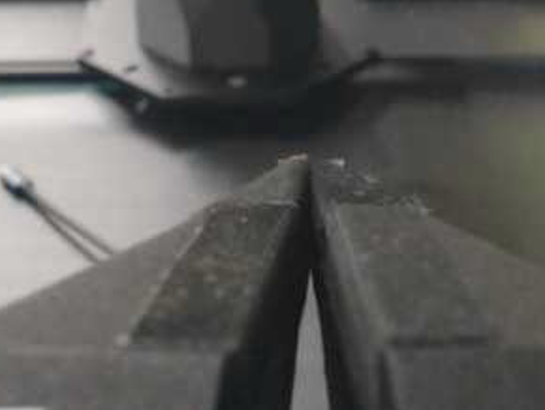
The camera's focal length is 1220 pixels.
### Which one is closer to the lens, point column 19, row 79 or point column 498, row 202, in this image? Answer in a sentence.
Point column 498, row 202 is nearer the lens.

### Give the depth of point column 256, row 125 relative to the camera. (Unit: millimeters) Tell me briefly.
Roughly 737 mm from the viewpoint.

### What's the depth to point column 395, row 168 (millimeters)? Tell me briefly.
697 mm.

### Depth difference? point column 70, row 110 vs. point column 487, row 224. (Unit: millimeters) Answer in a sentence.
Point column 70, row 110 is farther by 106 mm.

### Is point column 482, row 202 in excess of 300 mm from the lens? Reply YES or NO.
YES.

